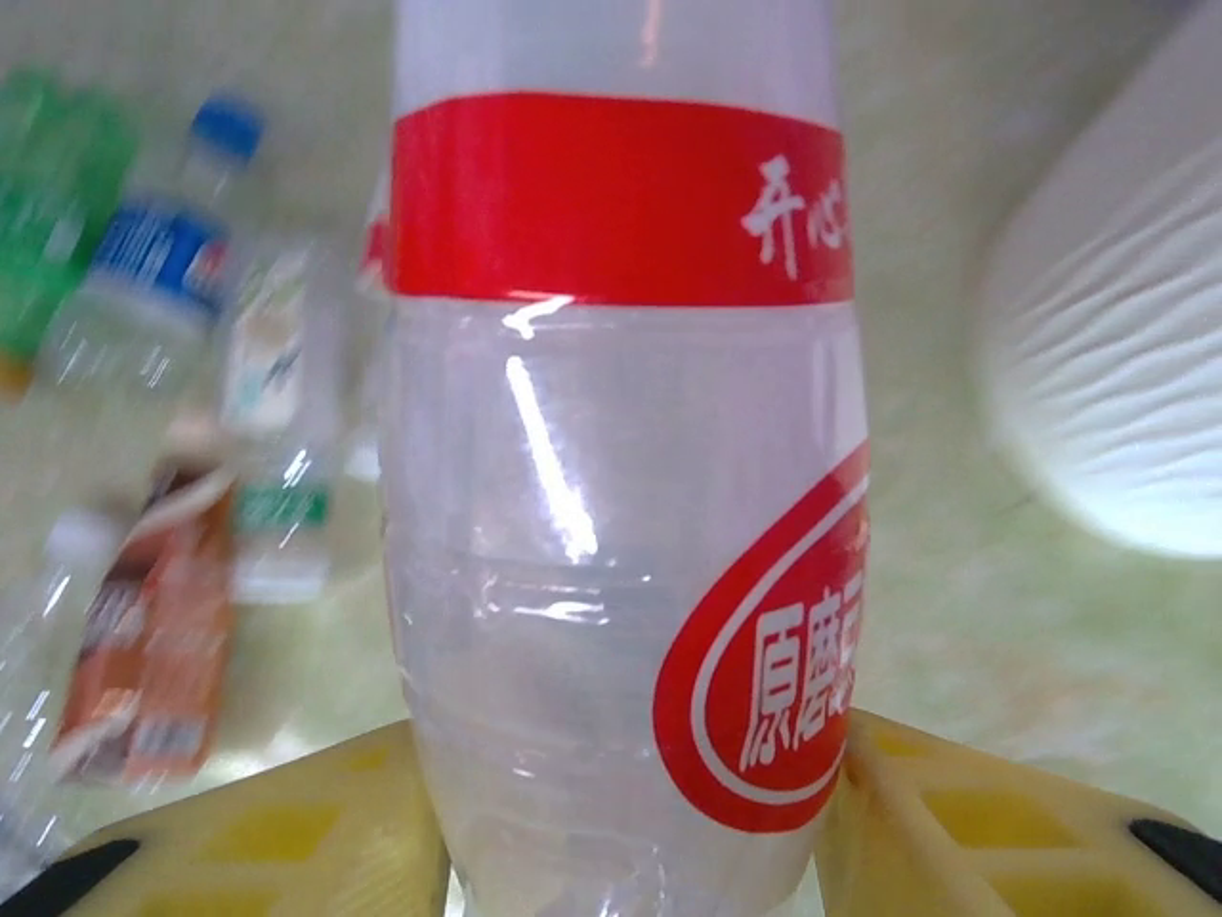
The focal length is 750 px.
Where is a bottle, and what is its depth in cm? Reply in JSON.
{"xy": [146, 310], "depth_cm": 34.1}
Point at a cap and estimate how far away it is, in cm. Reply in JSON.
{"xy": [226, 123], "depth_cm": 37.4}
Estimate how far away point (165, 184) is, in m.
0.405
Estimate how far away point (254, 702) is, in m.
0.358
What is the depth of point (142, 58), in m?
0.418
